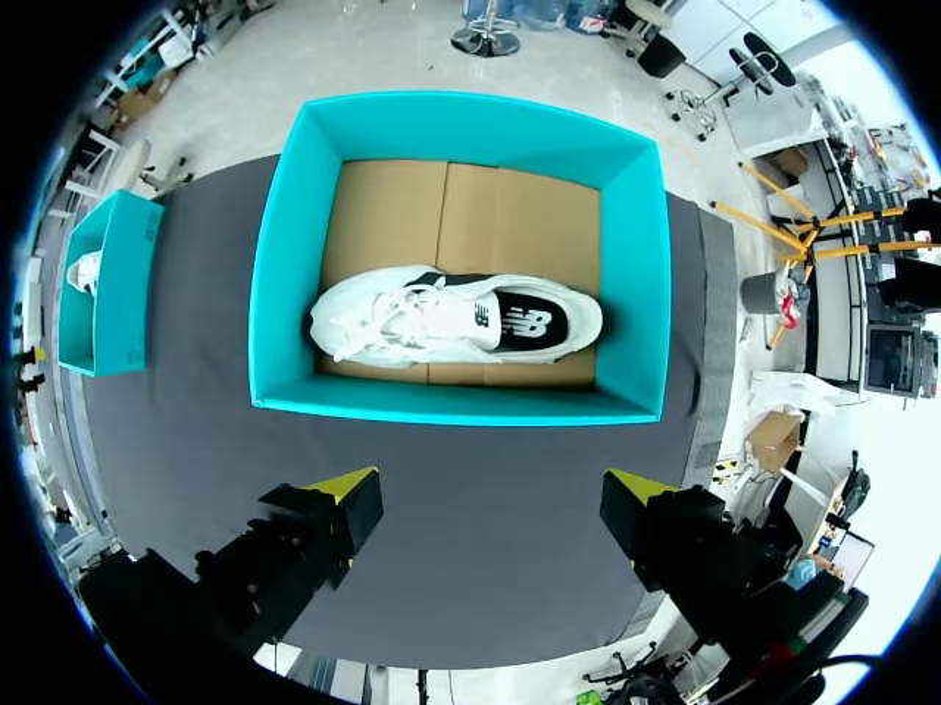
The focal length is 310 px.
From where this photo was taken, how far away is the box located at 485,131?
263mm or so.
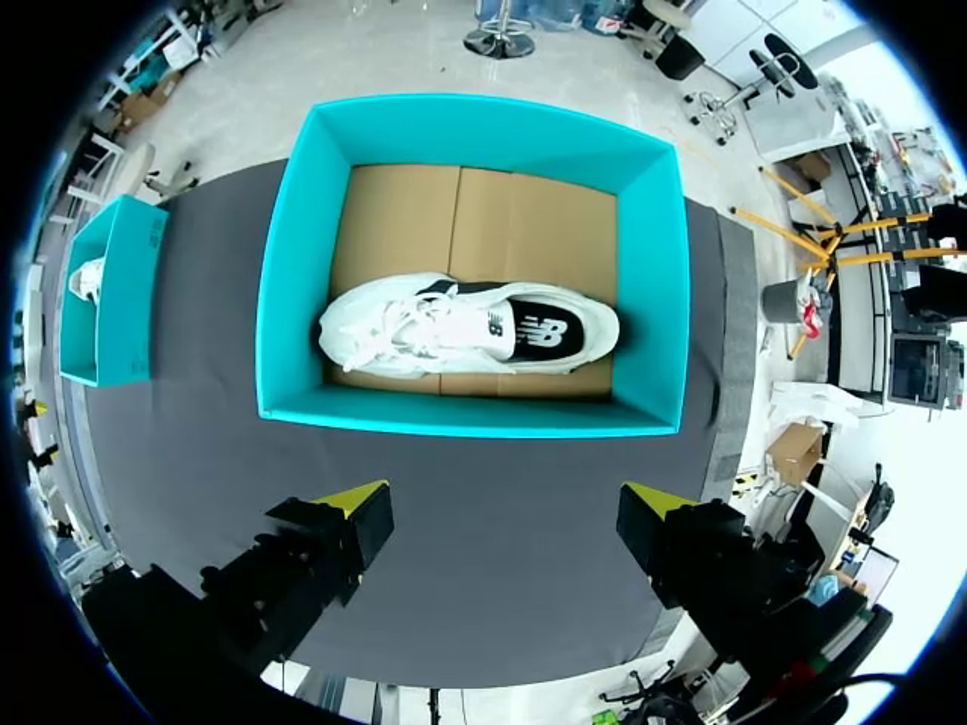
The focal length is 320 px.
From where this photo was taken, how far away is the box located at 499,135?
263mm or so.
